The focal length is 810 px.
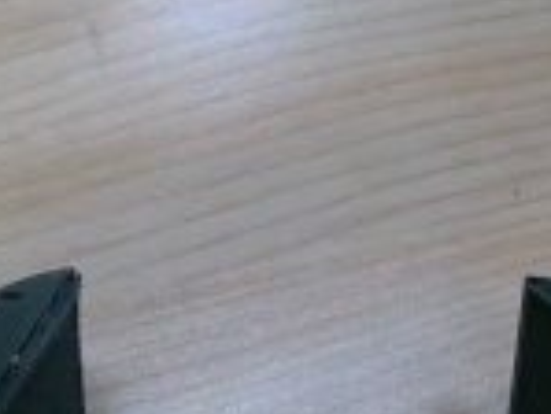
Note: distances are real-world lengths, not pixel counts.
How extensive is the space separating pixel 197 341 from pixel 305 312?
0.017 meters

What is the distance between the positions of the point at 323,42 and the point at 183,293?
0.060 meters

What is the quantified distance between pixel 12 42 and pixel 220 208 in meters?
0.052

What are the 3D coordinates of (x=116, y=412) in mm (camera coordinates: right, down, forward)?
(-22, 28, 107)

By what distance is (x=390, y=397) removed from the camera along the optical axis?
0.112 meters

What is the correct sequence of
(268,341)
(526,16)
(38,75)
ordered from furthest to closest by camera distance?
(526,16) → (38,75) → (268,341)

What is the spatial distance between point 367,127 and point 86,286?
0.056 meters

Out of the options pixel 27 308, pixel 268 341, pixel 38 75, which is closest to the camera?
pixel 27 308

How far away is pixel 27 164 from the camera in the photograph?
130 mm

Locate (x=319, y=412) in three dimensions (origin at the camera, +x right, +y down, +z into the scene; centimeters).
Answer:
(0.6, 2.9, 11.0)

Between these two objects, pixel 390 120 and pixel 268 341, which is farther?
pixel 390 120

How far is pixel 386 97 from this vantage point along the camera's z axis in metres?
0.147

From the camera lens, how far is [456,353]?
118 mm

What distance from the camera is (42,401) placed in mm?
76

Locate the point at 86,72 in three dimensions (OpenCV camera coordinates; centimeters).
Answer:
(-3.4, -2.4, 14.4)

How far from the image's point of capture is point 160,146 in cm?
13.5

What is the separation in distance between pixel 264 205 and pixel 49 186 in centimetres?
3.5

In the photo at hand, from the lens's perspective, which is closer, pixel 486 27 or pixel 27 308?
pixel 27 308

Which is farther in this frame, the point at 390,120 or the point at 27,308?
the point at 390,120

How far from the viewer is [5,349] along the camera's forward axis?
75 millimetres

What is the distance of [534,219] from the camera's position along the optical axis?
0.134 metres

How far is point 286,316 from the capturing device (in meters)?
0.118

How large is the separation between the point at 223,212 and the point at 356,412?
0.038m
